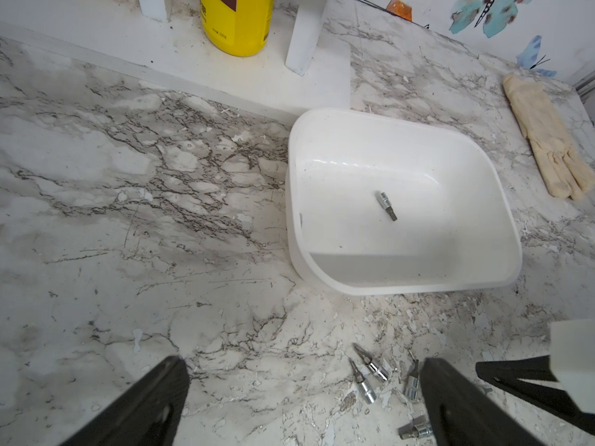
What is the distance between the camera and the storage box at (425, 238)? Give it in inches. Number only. 11.7
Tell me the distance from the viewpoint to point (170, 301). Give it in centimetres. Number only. 20.4
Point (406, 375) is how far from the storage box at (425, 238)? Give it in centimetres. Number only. 14.3
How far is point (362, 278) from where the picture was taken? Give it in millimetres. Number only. 256
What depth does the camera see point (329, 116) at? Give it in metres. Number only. 0.240
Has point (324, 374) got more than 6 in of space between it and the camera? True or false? True.
